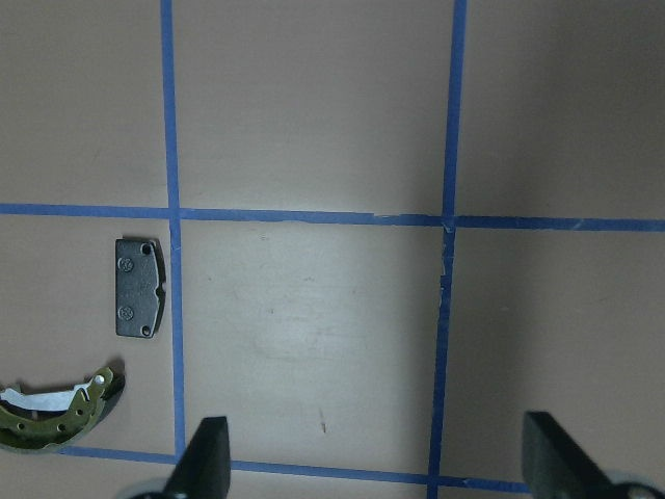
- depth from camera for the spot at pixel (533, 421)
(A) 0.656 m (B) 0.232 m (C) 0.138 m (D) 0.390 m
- C
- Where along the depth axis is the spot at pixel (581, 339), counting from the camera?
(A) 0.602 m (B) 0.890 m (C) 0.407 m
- C
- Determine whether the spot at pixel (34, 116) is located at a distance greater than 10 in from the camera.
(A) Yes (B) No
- A
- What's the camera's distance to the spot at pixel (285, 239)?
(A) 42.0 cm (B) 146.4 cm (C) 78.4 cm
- A
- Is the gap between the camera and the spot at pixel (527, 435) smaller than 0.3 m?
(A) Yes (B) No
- A
